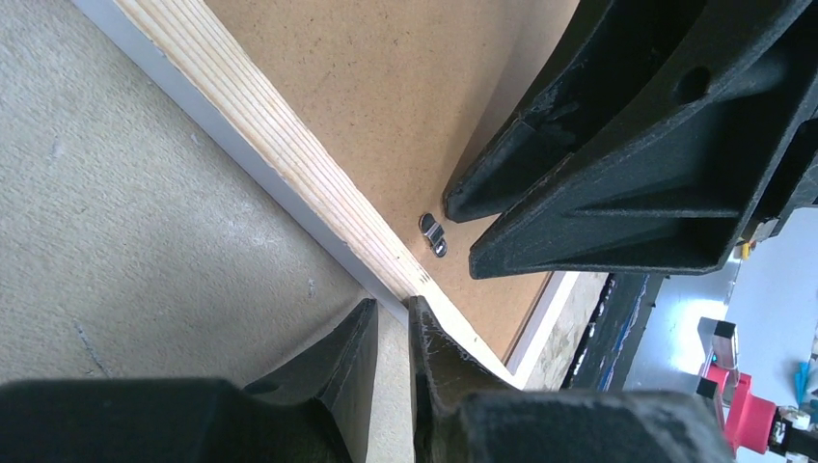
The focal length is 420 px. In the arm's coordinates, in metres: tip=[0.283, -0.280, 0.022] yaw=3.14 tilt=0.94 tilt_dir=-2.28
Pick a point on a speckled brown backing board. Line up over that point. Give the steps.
Speckled brown backing board: at (401, 76)
Where the gripper would land: (393, 305)
Offset right in the picture ≈ 0.006 m
Offset up in the picture ≈ 0.079 m
Picture right, in the arm's axes = (cos(yaw), sin(yaw)) = (cos(3.14), sin(3.14)) = (-1.000, 0.002)
Picture up, in the arm's axes = (-sin(yaw), cos(yaw)) = (-0.002, -1.000)
Move = offset right * picture right + offset up * picture up = 0.006 * (-1.000, 0.002) + 0.079 * (-0.002, -1.000) = (-0.006, -0.079) m
New position = tip + move = (0.283, -0.280) + (-0.006, -0.079) = (0.277, -0.359) m
Length of the move = sqrt((-0.006)^2 + (-0.079)^2) = 0.079 m
Lined up before moving (within 0.02 m)? 0.079 >= 0.02, so no
